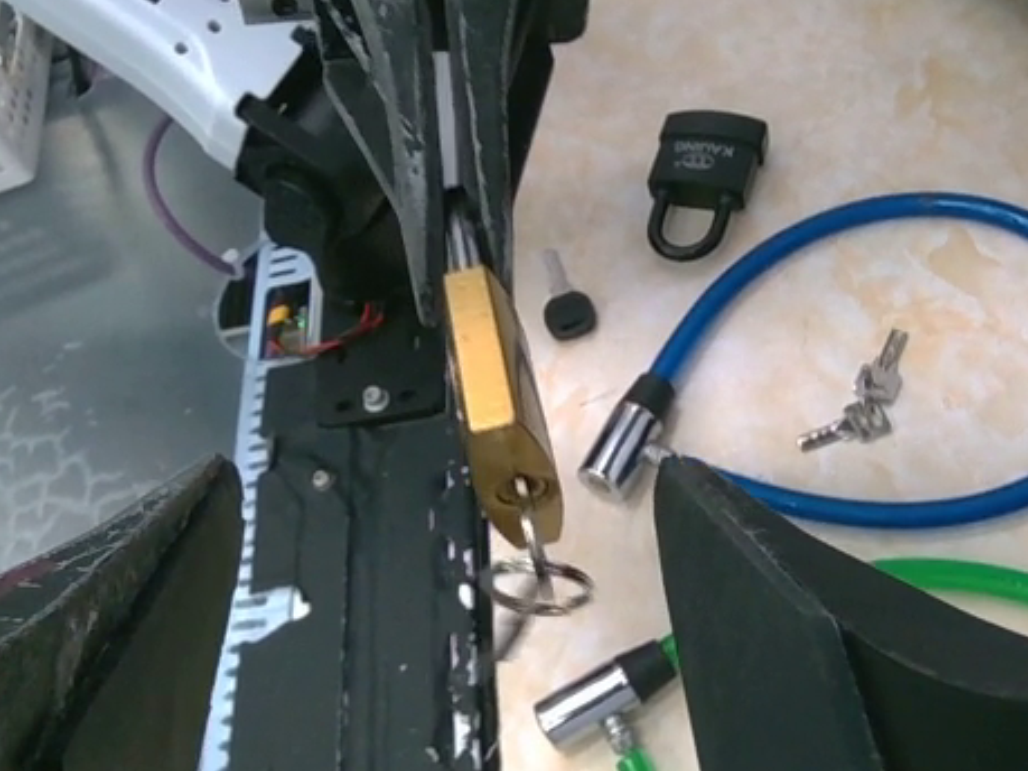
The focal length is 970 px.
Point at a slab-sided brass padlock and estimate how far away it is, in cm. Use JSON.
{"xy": [505, 426], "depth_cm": 13.2}
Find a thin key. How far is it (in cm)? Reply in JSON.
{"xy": [569, 314], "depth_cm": 50.8}
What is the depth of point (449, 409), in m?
0.500
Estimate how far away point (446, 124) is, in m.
0.168
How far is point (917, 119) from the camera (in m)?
0.522
